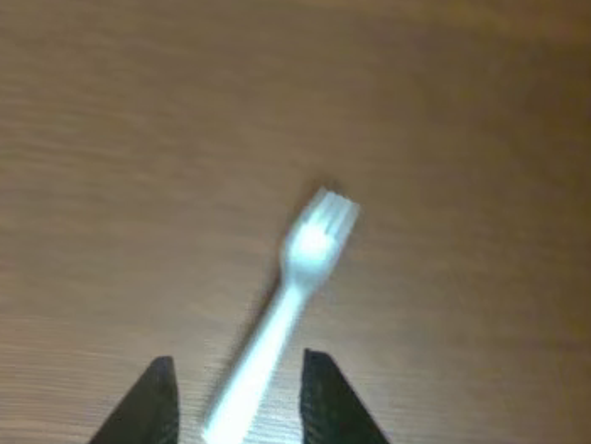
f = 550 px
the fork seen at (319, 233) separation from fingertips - 0.22 m.
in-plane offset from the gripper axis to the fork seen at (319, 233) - Right 0.05 m; down 0.08 m.
